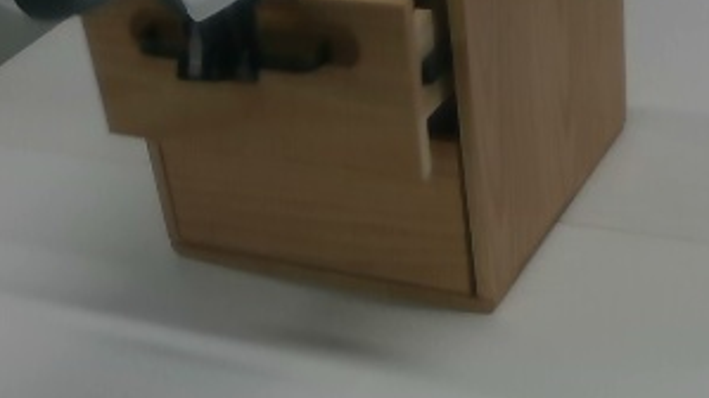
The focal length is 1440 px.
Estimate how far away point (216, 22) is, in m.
0.99
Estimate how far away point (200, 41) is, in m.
0.98
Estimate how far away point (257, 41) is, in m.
1.07
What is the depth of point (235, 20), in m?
1.00
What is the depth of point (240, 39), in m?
1.02
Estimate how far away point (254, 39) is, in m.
1.07
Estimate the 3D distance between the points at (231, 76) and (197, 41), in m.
0.05
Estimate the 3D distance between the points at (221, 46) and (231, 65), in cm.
2.0
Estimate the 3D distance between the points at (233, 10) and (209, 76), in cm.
5.0
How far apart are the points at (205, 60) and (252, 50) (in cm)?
9.8
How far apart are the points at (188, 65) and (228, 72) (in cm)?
3.6
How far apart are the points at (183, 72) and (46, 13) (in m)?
0.19
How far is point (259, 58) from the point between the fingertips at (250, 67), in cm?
1.0
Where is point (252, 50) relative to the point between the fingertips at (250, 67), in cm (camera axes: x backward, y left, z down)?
1.0, -0.3, -1.1
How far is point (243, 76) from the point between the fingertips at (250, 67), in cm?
2.9
